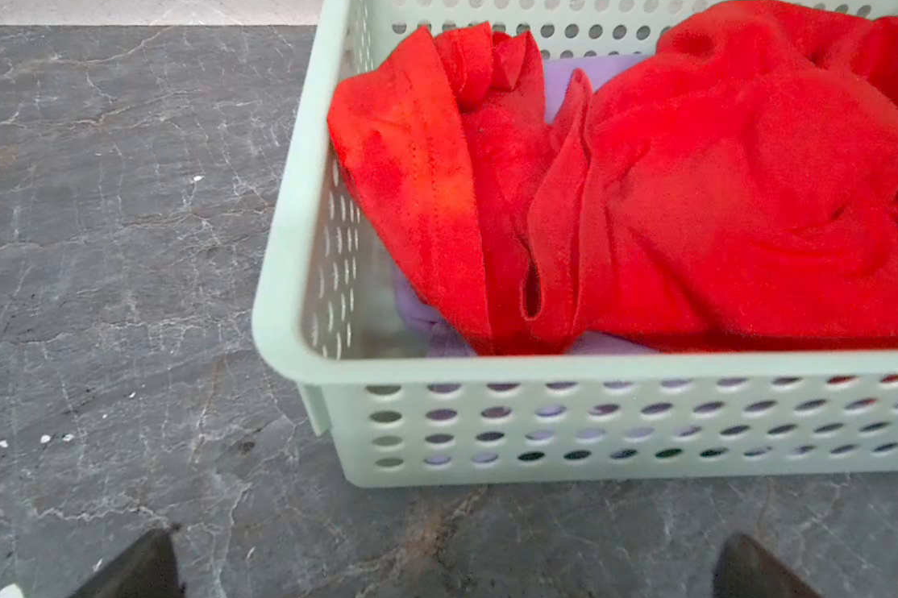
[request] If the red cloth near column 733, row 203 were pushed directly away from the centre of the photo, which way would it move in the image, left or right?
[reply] Right.
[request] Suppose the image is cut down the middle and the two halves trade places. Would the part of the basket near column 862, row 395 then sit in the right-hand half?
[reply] No.
